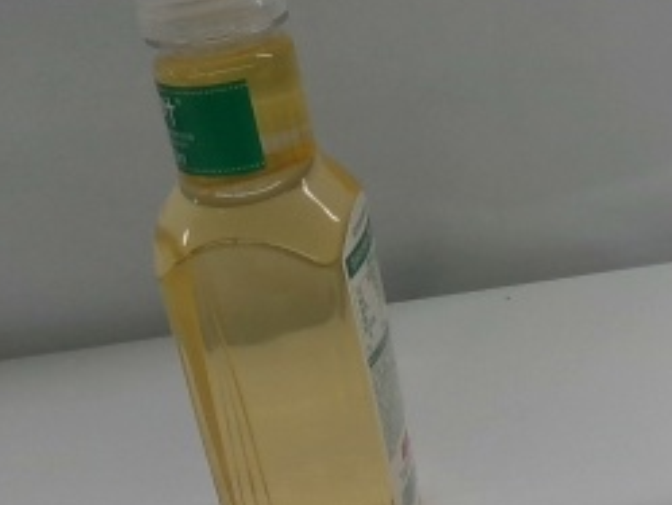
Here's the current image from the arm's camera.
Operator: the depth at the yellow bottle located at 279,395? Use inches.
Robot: 14.0
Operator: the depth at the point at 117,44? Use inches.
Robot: 21.6
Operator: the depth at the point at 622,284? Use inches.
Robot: 22.2
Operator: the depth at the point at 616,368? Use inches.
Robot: 19.5
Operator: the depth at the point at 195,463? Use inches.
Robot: 19.2
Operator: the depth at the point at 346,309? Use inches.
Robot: 13.7
